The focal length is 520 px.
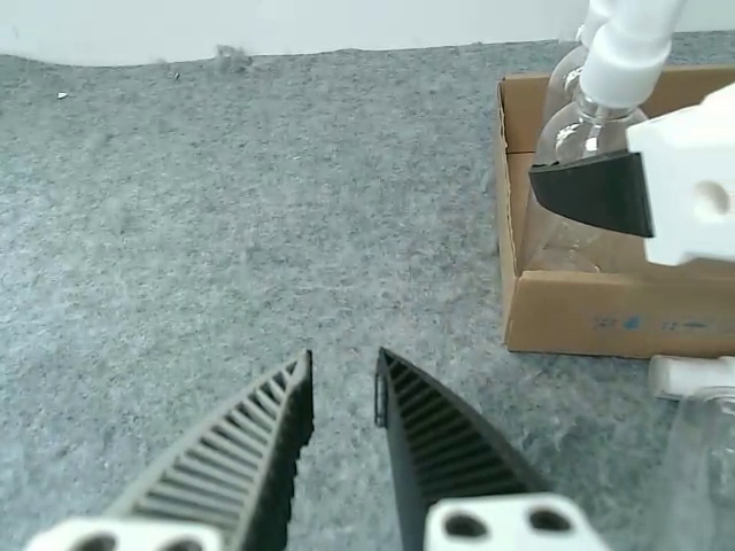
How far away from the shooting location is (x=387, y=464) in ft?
0.708

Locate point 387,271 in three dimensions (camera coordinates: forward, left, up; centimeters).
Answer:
(28.4, -1.2, 0.4)

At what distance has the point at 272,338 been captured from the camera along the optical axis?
265mm

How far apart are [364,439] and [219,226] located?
0.172 metres

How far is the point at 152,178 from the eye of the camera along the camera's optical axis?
1.214 feet

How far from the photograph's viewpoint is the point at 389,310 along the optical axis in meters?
0.267

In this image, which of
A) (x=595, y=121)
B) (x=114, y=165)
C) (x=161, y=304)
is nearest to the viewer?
(x=595, y=121)

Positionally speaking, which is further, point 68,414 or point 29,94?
point 29,94

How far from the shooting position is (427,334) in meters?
0.254

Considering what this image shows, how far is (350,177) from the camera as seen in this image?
0.342m

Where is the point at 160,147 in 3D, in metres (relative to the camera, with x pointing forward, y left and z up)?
(0.395, 0.157, 0.100)

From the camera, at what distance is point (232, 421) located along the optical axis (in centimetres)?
10.0

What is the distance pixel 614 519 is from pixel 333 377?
0.418 feet

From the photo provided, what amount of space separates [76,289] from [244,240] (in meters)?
0.101

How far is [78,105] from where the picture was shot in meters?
0.453

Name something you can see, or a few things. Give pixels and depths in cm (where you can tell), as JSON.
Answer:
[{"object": "box wall", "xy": [597, 316], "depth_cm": 21.0}, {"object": "clear bottle", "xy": [703, 454]}]

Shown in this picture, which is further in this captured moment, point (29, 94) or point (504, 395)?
point (29, 94)

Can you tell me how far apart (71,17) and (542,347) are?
491 millimetres
